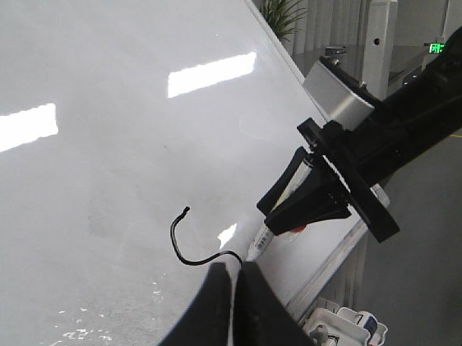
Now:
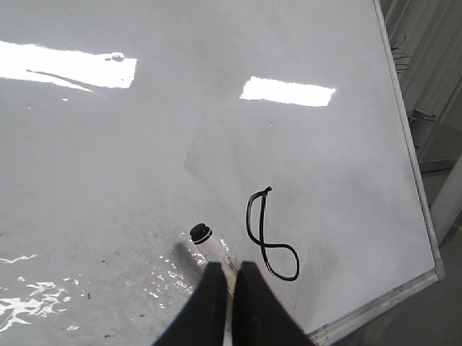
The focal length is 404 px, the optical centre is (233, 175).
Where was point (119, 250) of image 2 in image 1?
[52, 342]
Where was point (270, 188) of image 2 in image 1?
[187, 208]
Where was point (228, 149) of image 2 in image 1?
[131, 193]
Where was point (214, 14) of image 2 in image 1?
[64, 72]
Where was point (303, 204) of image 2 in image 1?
[227, 205]
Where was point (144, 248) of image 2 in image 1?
[77, 328]
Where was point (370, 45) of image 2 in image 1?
[240, 25]
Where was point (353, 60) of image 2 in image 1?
[228, 47]
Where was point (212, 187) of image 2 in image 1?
[127, 236]
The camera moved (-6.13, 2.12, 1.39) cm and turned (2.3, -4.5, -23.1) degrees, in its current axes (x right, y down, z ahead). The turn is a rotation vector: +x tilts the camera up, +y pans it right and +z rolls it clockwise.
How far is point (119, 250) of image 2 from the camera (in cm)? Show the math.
Same point in image 1: (52, 342)
Lens distortion: small
With the camera's turn undone = (52, 342) rotated by (-2.3, 4.5, 23.1) degrees = (34, 277)
Disparity in x = 34 - 119 = -85 px
Pixels from centre = 34 - 233 = -199 px
Depth = (focal length * move right - pixels from centre * move ahead) / disparity = (404 * (-6.13) - (-199) * 1.39) / (-85) = (-2476.52 - (-276.61)) / (-85) = -2199.91 / (-85) = 25.9 cm
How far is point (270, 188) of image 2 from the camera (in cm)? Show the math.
Same point in image 1: (187, 208)
Lens distortion: small
With the camera's turn undone = (187, 208) rotated by (-2.3, 4.5, 23.1) degrees = (206, 209)
Disparity in x = 206 - 270 = -64 px
Pixels from centre = 206 - 233 = -27 px
Depth = (focal length * move right - pixels from centre * move ahead) / disparity = (404 * (-6.13) - (-27) * 1.39) / (-64) = (-2476.52 - (-37.53)) / (-64) = -2438.99 / (-64) = 38.1 cm
